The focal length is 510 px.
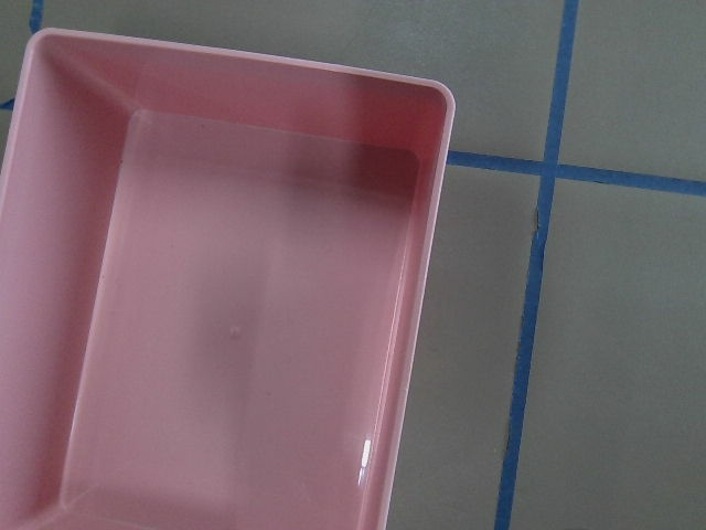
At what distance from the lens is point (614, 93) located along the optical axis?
0.368 m

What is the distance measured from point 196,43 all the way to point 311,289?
0.680ft

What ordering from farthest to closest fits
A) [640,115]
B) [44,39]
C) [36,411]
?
[640,115] > [36,411] > [44,39]

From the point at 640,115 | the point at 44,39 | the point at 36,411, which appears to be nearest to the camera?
the point at 44,39

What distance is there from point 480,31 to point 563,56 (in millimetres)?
63

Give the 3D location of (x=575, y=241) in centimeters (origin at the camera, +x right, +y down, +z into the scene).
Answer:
(15.8, -1.6, 36.4)

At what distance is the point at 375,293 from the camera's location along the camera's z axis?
368mm

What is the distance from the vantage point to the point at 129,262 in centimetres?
38.0

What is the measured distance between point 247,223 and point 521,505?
0.280 meters

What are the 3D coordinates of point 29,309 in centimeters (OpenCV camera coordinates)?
(-20.3, 2.9, 31.8)

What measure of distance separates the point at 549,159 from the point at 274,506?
31.8cm

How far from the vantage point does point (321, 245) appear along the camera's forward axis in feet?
1.221

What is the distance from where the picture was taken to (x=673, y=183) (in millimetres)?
362

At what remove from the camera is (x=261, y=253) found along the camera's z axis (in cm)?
37.5

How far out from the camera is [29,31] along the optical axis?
39.8 cm

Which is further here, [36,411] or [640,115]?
[640,115]

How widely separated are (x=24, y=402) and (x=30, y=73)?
0.669 ft

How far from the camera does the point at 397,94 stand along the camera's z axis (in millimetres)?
292

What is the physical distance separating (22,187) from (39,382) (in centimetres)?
13.1

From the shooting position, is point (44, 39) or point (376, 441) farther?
point (376, 441)

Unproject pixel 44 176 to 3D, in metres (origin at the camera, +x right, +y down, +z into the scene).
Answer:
(-0.190, -0.054, 0.313)

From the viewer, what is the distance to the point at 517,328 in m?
0.364
